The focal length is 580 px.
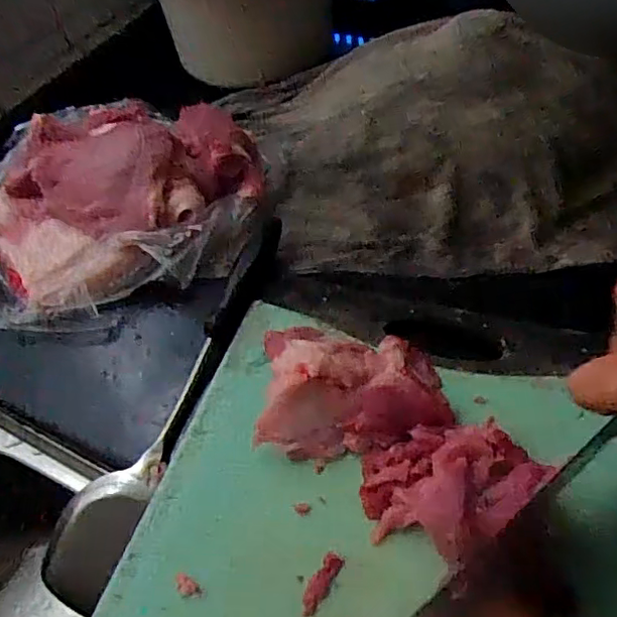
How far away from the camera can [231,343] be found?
1.443ft

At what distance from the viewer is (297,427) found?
0.37 meters

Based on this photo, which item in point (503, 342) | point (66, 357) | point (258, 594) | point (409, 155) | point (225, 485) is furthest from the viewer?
point (409, 155)

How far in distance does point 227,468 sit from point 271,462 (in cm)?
2.9

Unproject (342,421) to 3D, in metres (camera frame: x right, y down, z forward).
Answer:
(0.022, 0.073, 0.373)

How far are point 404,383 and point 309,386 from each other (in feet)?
0.20

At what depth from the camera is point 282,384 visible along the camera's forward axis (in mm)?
373

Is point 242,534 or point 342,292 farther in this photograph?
point 342,292

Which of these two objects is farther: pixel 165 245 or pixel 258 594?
pixel 165 245

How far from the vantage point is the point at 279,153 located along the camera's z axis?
0.57 m

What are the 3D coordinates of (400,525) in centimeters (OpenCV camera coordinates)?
(5.4, 12.7, 33.9)

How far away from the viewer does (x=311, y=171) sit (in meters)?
0.55

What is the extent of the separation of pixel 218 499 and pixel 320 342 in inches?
4.73

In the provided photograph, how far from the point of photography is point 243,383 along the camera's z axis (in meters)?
0.42

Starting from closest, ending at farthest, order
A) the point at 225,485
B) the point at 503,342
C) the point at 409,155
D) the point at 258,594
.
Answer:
the point at 258,594 → the point at 225,485 → the point at 503,342 → the point at 409,155

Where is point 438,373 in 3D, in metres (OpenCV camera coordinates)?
(0.090, 0.045, 0.402)

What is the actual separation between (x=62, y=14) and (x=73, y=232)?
11.04 inches

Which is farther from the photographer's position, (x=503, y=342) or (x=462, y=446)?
(x=503, y=342)

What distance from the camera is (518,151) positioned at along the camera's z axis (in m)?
0.49

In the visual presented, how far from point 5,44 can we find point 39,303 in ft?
1.09

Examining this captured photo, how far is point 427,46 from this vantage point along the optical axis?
538mm

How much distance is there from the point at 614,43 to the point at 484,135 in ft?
1.72

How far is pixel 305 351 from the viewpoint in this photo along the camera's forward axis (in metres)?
0.38
